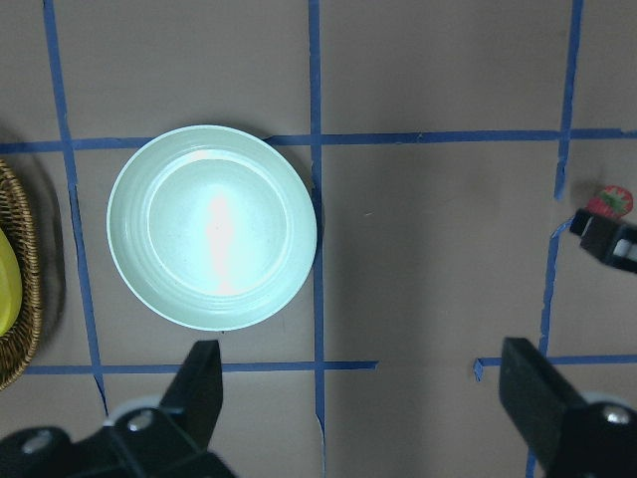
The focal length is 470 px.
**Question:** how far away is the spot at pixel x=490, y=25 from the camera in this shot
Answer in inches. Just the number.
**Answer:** 17

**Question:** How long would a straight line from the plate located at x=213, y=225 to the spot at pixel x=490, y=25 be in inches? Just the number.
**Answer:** 13

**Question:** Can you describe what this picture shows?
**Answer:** A robot gripper is over a grey surface marked with blue lines, with an empty pale plate, part of a woven basket holding something yellow, and a small red object at the right.

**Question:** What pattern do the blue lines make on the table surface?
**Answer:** A grid

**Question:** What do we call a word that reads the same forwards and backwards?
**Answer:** It is called a palindrome.

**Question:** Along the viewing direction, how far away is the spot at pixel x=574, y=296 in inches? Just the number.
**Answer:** 19

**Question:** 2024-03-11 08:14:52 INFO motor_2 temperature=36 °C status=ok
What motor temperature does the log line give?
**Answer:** 36 °C

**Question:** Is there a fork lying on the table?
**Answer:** No, there isn't.

